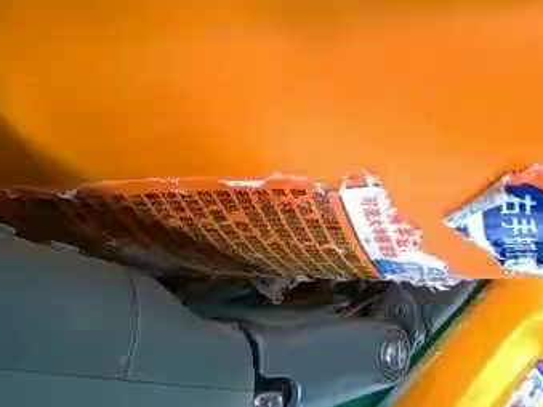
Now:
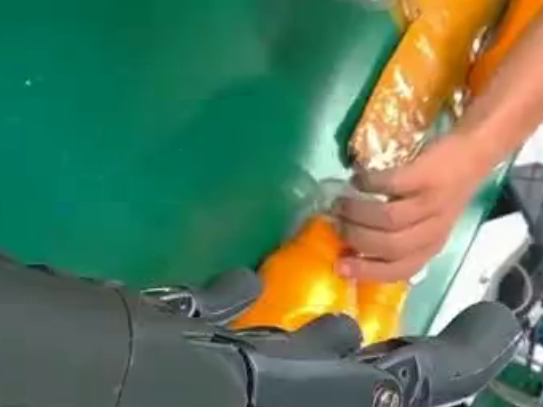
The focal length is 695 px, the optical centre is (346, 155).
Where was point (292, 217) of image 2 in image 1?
hidden
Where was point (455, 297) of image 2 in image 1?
out of view
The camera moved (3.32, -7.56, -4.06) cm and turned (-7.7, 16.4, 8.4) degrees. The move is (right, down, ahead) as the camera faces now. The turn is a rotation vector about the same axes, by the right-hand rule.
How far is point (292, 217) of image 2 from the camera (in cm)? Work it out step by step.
In image 1: hidden, so can't triangulate
Depth by eye ≈ 52.3 cm
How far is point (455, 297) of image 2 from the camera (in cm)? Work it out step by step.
In image 1: out of view, so can't triangulate
Depth by eye ≈ 100.3 cm
